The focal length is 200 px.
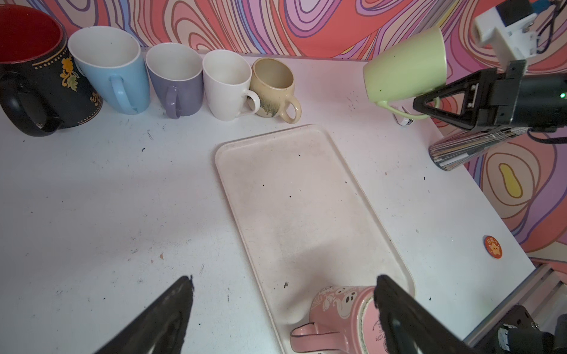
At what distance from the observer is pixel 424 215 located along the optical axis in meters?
0.47

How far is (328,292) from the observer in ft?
1.00

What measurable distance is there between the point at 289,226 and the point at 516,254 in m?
0.60

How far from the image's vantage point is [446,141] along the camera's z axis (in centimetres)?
54.2

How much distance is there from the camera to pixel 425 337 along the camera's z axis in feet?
0.21

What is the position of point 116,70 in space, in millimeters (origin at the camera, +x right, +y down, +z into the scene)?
(-232, -139, 278)

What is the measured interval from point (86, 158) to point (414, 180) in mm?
673

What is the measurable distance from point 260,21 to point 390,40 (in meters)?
0.48

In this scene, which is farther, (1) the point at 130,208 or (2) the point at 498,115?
(1) the point at 130,208

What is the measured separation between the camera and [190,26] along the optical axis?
0.46 metres

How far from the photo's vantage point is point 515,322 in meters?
0.41

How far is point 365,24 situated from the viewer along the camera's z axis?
24.04 inches

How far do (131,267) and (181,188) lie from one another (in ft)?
0.40

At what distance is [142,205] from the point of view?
31.0 centimetres

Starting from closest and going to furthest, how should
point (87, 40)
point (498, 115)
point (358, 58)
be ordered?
1. point (498, 115)
2. point (87, 40)
3. point (358, 58)

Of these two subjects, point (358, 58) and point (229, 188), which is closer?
point (229, 188)

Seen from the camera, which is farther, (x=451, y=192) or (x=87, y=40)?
(x=451, y=192)

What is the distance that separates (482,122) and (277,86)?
34.5 cm

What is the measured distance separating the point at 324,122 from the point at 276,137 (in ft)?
0.48

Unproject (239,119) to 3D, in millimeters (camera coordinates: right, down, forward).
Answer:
(-94, -116, 432)

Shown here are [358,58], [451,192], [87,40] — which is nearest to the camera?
[87,40]

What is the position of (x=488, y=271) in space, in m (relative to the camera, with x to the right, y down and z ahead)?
(0.465, 0.201, 0.457)

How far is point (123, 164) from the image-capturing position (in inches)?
12.82
